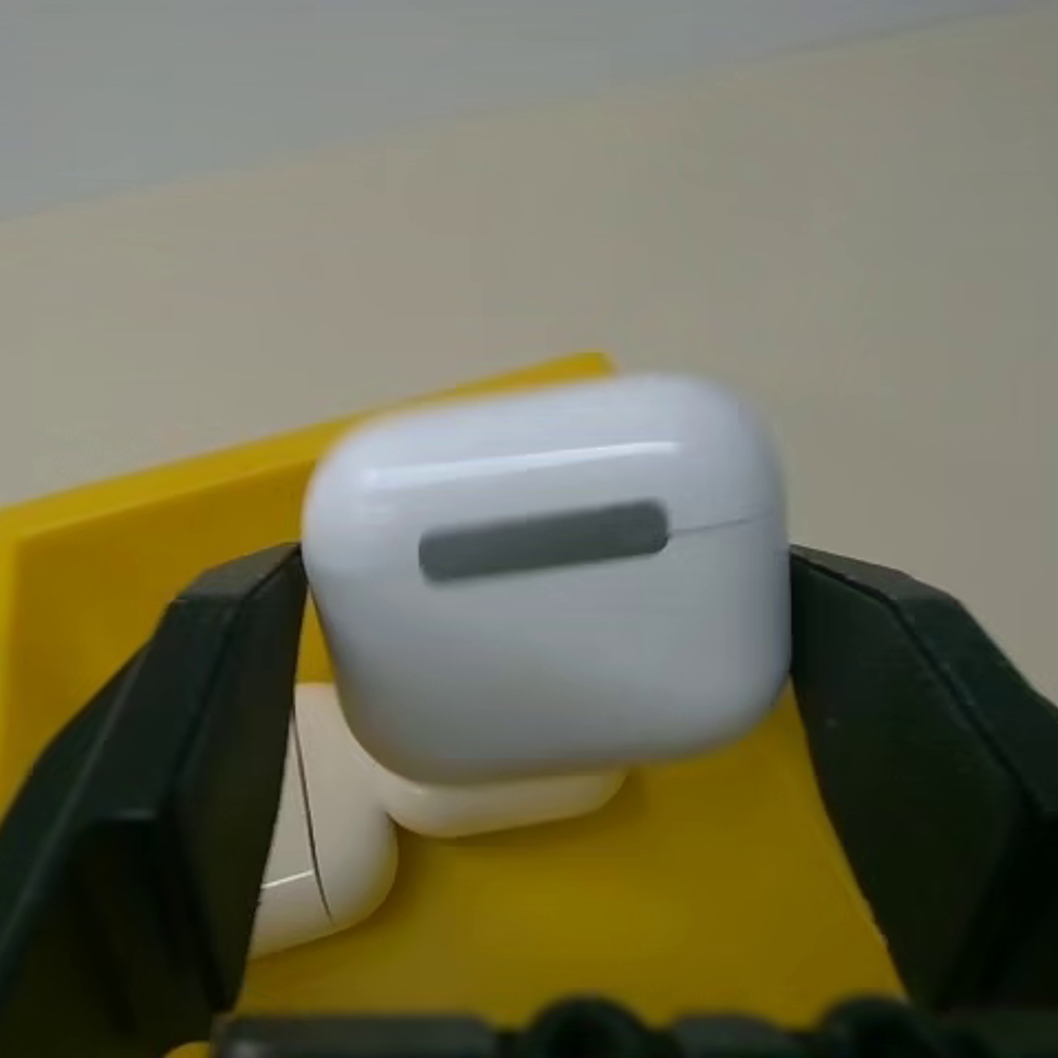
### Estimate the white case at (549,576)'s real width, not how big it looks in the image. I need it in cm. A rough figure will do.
5 cm

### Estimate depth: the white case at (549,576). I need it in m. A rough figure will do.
0.09 m

